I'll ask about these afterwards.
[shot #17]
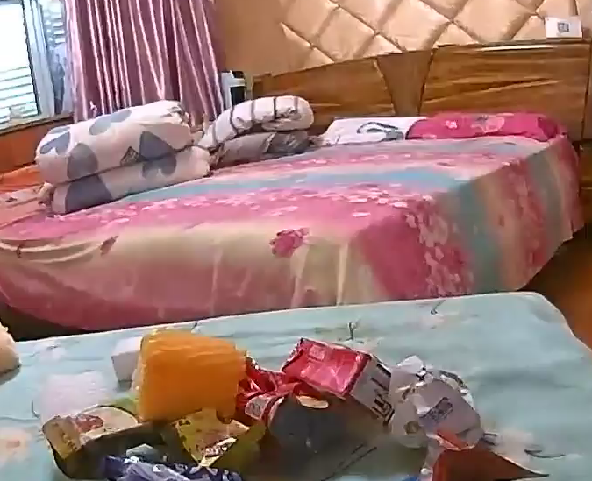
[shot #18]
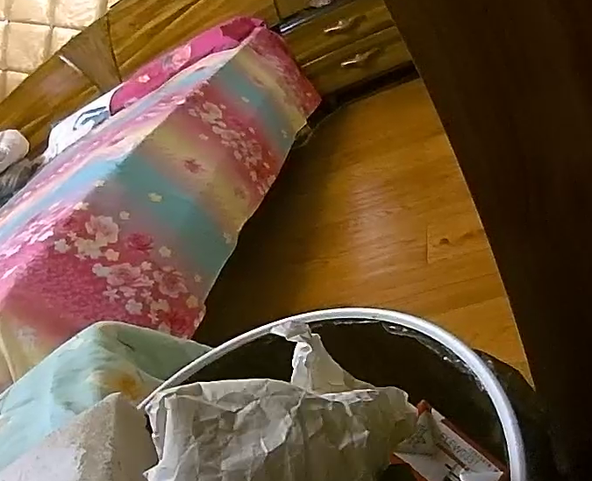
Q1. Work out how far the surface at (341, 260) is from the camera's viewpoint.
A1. 1.17 meters

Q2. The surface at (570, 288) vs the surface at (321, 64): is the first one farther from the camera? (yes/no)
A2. No

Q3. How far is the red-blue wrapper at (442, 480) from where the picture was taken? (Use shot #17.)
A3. 0.23 meters

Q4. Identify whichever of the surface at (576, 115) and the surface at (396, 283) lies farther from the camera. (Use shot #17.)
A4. The surface at (576, 115)

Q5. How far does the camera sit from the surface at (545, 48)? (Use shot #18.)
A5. 0.26 meters

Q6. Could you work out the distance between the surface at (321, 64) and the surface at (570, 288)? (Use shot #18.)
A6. 1.86 meters

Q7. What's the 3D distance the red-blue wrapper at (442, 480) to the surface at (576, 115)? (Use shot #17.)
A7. 2.25 meters

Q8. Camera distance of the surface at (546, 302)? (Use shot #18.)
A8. 0.34 meters

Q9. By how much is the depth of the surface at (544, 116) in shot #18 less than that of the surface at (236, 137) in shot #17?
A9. 1.90 meters

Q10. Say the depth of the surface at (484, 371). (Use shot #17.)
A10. 0.37 meters

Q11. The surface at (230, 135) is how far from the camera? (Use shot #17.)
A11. 2.18 meters

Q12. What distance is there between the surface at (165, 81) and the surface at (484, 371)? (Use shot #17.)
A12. 3.10 meters

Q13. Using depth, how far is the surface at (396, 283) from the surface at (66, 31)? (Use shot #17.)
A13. 2.67 meters

